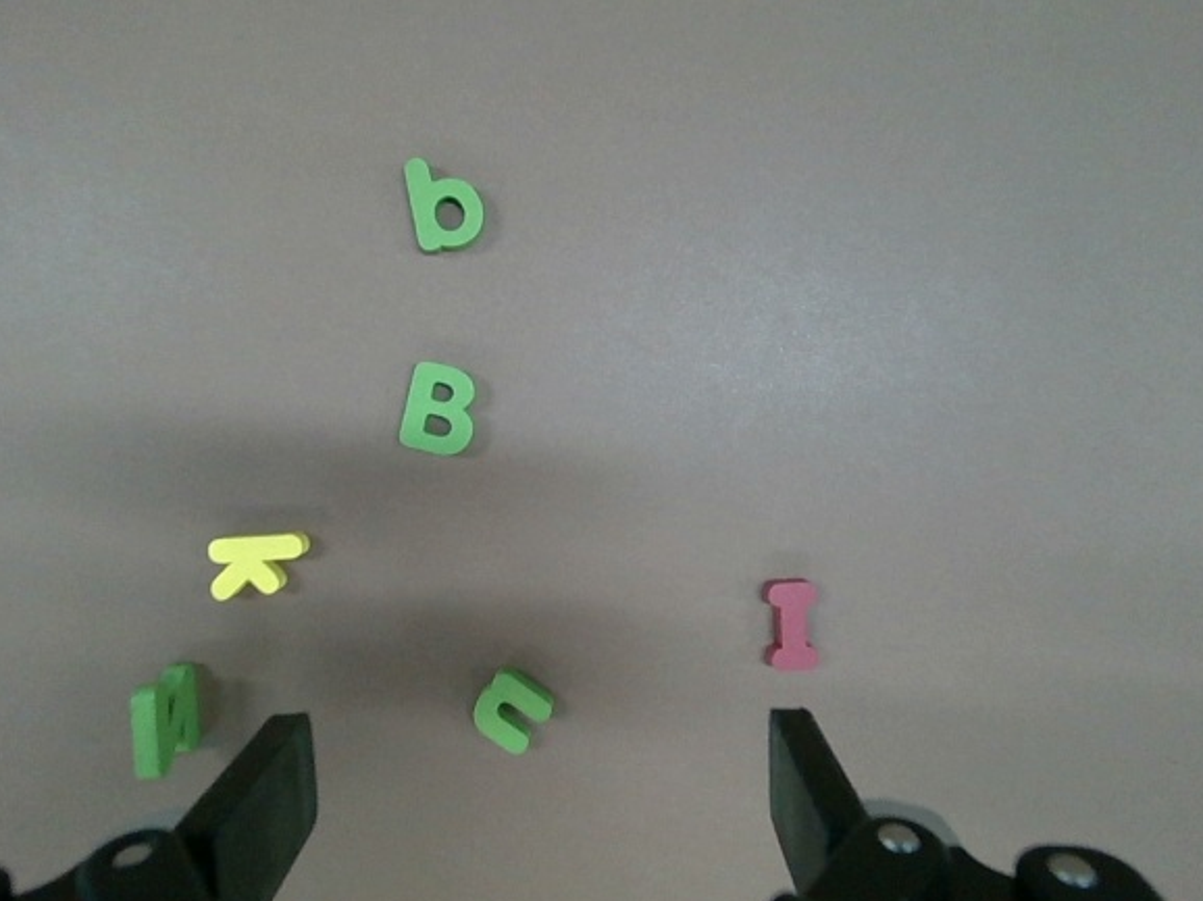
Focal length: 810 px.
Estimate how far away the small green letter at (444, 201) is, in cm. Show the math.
Actual size ≈ 2.5 cm
Edges: (410, 207), (479, 197)
Size in the image = √((479 − 410)² + (207 − 197)²) = 70 px
Distance from the camera = focal length × actual size ÷ size in the image = 810 × 2.5 ÷ 70 = 28.9 cm
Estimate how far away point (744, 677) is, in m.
0.29
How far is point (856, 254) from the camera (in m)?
0.29
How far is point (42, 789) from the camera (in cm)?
29.4
